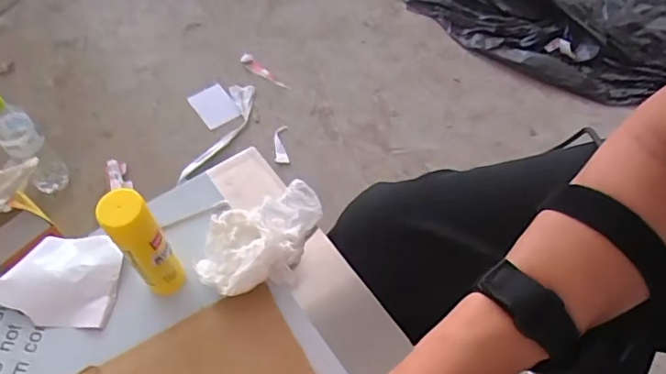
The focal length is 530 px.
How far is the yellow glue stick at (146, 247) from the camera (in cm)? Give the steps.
Endpoints: (105, 193), (181, 287)
Actual size ≈ 8.5 cm
Apparent size = √((181 − 105)² + (287 − 193)²) = 121 px
Distance = focal length × actual size ÷ apparent size = 530 × 8.5 ÷ 121 = 37.2 cm
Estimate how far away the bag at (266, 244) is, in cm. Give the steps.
Endpoints: (196, 271), (322, 216)
Actual size ≈ 11.0 cm
Apparent size = √((322 − 196)² + (271 − 216)²) = 137 px
Distance = focal length × actual size ÷ apparent size = 530 × 11.0 ÷ 137 = 42.6 cm
